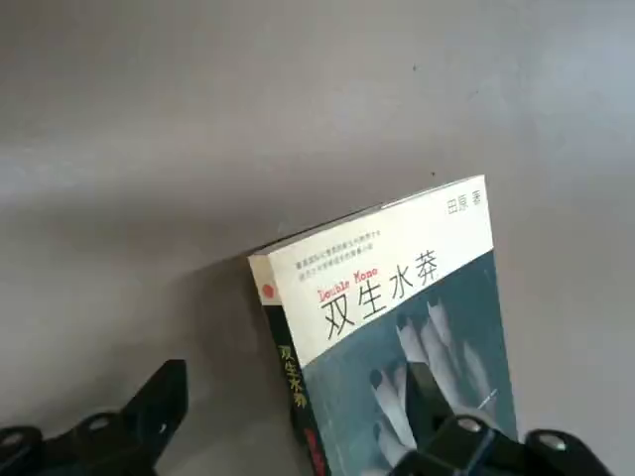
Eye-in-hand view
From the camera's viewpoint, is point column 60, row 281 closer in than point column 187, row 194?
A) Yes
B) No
A) Yes
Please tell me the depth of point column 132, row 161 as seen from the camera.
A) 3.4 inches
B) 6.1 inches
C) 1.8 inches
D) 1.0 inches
B) 6.1 inches
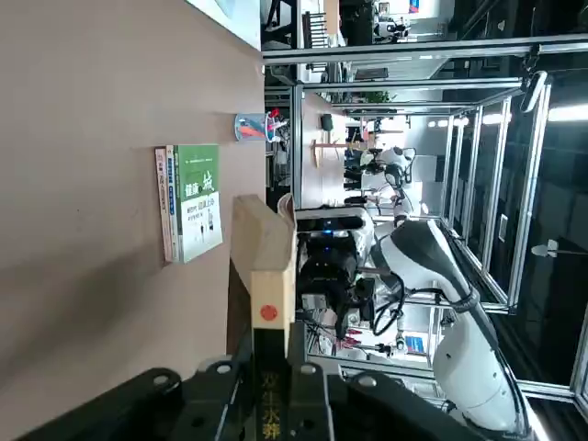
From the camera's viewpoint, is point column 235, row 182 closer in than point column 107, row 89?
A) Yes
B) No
B) No
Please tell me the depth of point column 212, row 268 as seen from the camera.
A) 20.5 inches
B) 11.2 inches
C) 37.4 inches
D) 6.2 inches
C) 37.4 inches
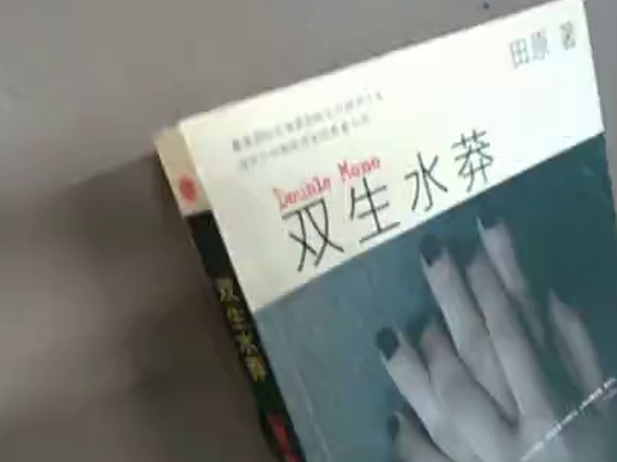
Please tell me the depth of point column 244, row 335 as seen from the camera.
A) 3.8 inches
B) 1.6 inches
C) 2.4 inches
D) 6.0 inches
D) 6.0 inches
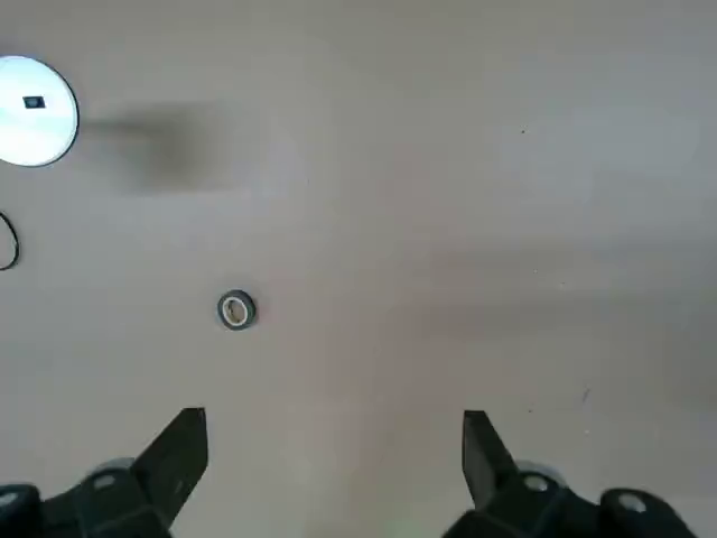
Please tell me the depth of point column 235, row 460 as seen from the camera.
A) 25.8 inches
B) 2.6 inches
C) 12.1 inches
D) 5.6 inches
A) 25.8 inches
